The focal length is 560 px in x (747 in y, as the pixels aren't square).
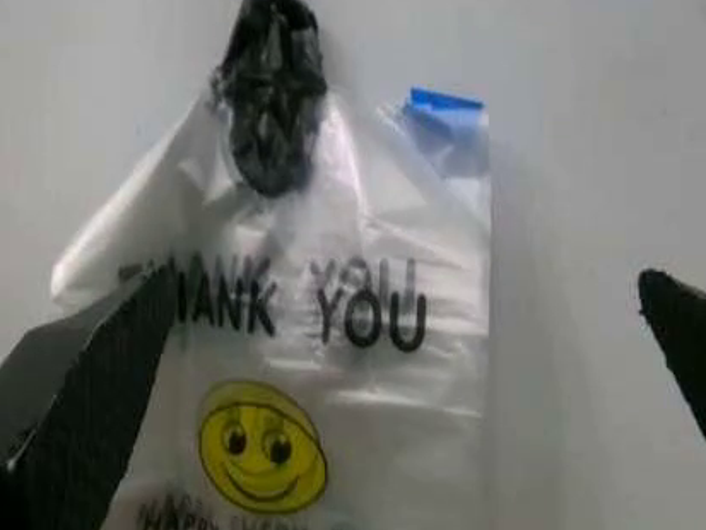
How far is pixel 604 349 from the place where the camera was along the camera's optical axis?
0.40 meters

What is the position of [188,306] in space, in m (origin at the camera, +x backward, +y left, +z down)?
(-0.430, 0.127, 0.024)

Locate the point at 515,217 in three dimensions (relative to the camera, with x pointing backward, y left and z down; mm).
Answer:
(-411, -119, -26)

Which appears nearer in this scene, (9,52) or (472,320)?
(472,320)

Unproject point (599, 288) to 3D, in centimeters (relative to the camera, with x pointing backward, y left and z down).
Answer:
(-39.9, -17.6, 1.2)

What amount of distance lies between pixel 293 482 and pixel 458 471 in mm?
119

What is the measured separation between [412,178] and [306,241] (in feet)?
0.27

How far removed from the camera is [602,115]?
0.40 meters

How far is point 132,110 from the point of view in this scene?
0.48 meters

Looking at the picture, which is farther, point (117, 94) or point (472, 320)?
point (117, 94)

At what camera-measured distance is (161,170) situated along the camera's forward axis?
40.6 centimetres

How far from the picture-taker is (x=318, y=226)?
393 millimetres

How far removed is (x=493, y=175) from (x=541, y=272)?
64mm

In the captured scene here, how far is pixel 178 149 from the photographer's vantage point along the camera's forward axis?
0.41 metres

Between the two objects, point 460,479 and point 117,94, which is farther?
point 117,94

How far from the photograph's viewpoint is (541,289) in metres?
0.41

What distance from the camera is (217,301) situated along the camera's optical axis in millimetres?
418

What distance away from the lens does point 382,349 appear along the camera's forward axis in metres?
0.36

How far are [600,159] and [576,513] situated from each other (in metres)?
0.19

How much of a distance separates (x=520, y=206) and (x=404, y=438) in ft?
0.51

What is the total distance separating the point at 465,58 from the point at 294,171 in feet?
0.47
